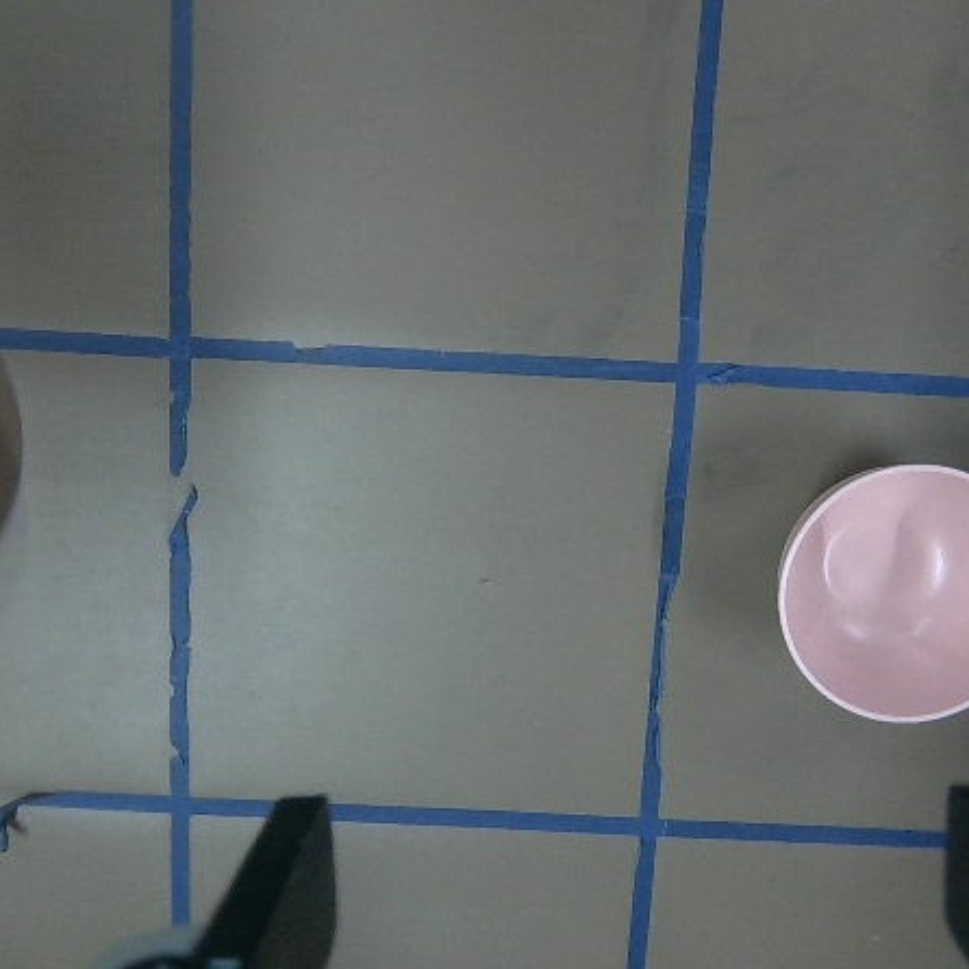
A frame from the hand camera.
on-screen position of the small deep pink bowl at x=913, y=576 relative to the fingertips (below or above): Above.
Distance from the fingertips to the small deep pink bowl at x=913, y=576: 37.0 centimeters.
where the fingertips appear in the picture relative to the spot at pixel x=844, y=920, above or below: Above.
